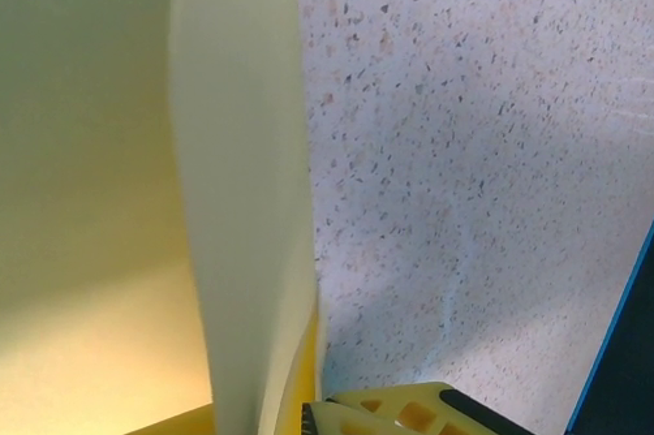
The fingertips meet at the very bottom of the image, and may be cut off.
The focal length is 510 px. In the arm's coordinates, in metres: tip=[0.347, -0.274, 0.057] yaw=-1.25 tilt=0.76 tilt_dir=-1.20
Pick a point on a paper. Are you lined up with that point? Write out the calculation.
Paper: at (25, 108)
Going straight down, the gripper lands at: (157, 326)
Gap right in the picture ≈ -0.020 m
Gap up in the picture ≈ 0.054 m
Picture right, in the arm's axes = (cos(yaw), sin(yaw)) = (cos(-1.25), sin(-1.25)) = (0.315, -0.949)
Picture up, in the arm's axes = (-sin(yaw), cos(yaw)) = (0.949, 0.315)
Move = gap right × picture right + gap up × picture up = -0.020 × (0.315, -0.949) + 0.054 × (0.949, 0.315) = (0.045, 0.036) m
New position = tip + move = (0.347, -0.274) + (0.045, 0.036) = (0.392, -0.238) m
Length of the move = √(0.045² + 0.036²) = 0.058 m
Lined up (within 0.02 m)? 0.058 ≥ 0.02, so no
